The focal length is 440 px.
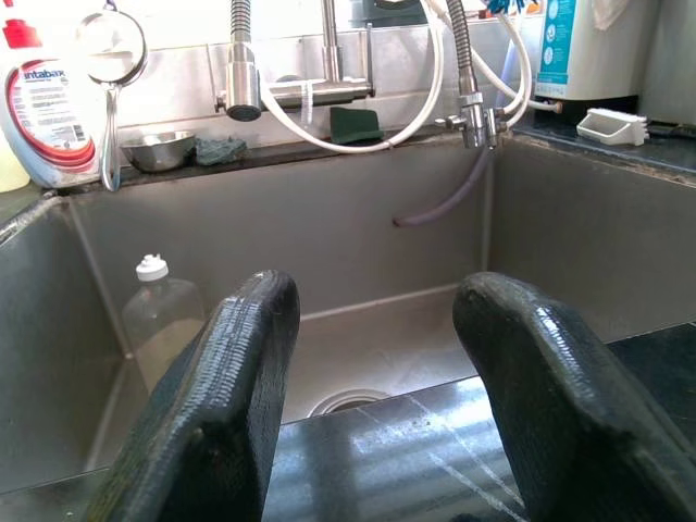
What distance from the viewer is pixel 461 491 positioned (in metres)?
0.096

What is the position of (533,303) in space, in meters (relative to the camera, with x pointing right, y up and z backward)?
(0.032, -0.008, -0.075)

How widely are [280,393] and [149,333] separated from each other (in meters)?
0.400

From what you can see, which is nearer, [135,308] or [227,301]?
[227,301]

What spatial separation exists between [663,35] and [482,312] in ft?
1.633

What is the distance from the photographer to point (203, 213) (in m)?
0.511

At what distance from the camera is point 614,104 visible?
0.503 m

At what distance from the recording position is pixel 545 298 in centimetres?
7.7

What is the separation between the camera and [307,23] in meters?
0.512

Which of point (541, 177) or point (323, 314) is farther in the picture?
point (323, 314)

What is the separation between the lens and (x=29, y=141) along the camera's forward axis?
1.434 ft

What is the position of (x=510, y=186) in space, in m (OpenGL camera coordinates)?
(0.200, 0.086, -0.542)

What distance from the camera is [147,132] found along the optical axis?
1.646 ft

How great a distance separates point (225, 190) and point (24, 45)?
226 mm

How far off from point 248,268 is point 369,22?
1.110 ft

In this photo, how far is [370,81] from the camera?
20.84 inches

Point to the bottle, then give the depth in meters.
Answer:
(164, 327), 0.443 meters
